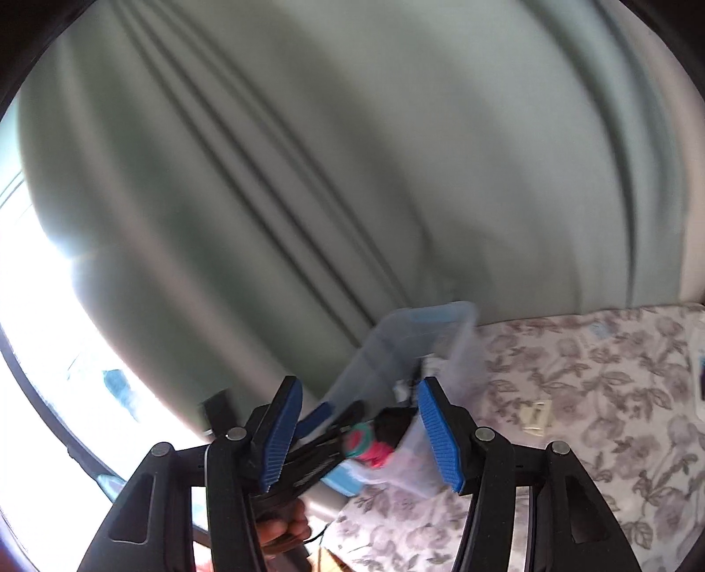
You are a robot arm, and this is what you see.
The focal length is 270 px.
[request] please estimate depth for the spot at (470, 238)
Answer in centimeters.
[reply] 42.5 centimeters
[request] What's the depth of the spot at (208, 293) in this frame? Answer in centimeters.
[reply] 35.0 centimeters
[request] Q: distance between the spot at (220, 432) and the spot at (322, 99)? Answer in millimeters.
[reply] 478 millimeters
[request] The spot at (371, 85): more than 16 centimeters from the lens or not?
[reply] Yes
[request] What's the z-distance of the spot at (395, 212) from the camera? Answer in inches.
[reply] 18.5 inches
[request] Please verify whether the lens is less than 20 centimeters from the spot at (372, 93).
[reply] No
